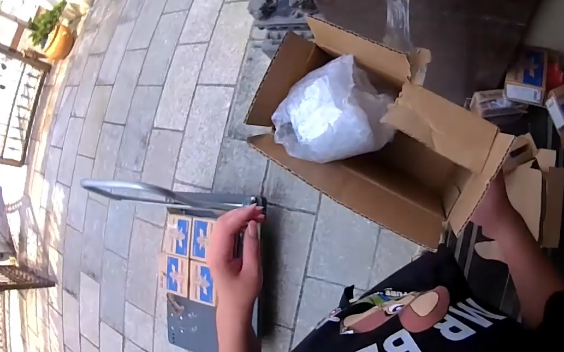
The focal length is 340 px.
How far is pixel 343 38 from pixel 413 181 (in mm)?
216

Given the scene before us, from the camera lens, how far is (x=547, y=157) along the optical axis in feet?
2.676

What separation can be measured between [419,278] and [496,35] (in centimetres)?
70.0

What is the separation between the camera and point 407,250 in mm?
1399

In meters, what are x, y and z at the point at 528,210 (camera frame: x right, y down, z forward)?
(0.760, 0.119, 0.842)

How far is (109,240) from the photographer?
87.64 inches

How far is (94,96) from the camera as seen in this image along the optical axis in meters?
2.516

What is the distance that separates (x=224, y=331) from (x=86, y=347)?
2.705 meters

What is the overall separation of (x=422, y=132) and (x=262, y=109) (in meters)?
0.143

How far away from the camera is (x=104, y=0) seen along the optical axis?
2.735 metres

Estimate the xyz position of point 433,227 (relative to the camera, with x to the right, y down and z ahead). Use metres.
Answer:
(0.133, 0.047, 0.274)

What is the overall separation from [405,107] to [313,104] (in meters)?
0.082

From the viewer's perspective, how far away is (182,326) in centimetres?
167.2

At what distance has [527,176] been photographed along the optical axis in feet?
2.880

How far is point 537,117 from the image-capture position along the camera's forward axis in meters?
1.006

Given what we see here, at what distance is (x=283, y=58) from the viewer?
28.8 centimetres

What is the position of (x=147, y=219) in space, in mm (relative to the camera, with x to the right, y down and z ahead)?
(-881, 289, 2076)

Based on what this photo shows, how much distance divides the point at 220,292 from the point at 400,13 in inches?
14.65
